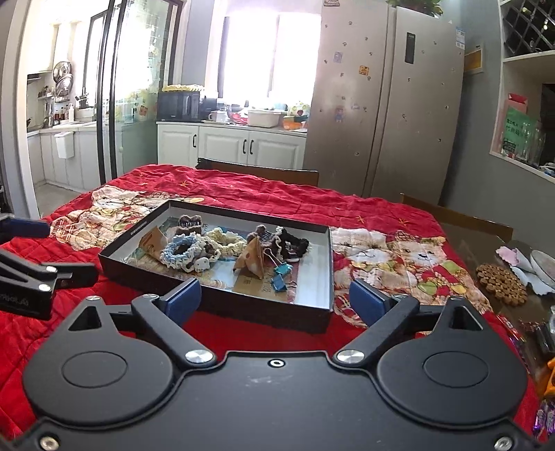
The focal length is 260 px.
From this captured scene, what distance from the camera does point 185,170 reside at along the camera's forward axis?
772 millimetres

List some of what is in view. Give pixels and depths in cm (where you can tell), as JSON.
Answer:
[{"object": "red quilted cloth", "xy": [278, 208], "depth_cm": 59.9}, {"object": "black scrunchie", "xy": [294, 243], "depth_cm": 42.0}, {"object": "plate", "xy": [544, 263]}, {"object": "woven trivet", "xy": [501, 284]}]

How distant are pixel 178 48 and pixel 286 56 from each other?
3.583ft

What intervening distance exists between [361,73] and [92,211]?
1.439 metres

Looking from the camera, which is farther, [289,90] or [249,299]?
[289,90]

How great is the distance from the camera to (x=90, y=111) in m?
2.562

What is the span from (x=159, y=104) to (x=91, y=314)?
2.423m

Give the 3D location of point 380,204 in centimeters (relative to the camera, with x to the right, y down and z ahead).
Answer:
(29.6, -4.2, 69.7)

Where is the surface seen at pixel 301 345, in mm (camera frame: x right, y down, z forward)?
(29, 142, 265)

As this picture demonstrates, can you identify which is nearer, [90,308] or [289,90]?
[90,308]

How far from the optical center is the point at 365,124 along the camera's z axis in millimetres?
1363

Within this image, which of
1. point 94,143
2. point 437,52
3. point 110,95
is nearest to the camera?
point 437,52

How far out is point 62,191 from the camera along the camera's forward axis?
2384 mm

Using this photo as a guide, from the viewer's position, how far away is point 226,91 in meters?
2.287

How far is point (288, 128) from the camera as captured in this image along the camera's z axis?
1.963 metres

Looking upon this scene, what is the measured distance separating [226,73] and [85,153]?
5.626 ft

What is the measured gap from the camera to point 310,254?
42.8cm

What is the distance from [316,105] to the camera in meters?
1.389
